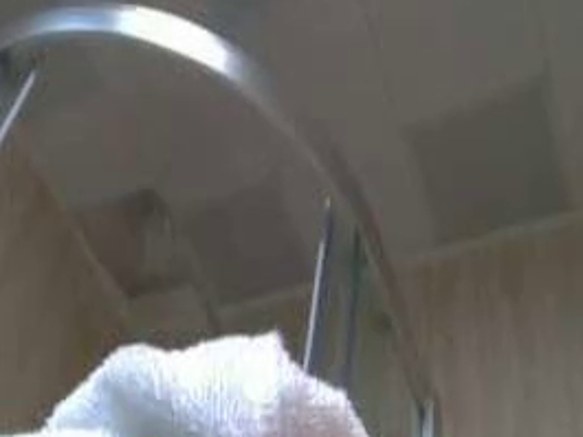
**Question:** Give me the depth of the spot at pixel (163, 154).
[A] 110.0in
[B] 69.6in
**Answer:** B

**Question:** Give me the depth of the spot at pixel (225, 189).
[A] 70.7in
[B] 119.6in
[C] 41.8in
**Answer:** A

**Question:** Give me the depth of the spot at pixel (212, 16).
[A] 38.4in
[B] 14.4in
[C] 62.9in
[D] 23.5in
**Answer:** C

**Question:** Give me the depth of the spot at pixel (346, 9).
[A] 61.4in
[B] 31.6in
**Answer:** A

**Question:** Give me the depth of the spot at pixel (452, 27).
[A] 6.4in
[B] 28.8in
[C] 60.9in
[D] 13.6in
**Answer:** C

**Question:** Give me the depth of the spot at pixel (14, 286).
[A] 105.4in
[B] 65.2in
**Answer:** B

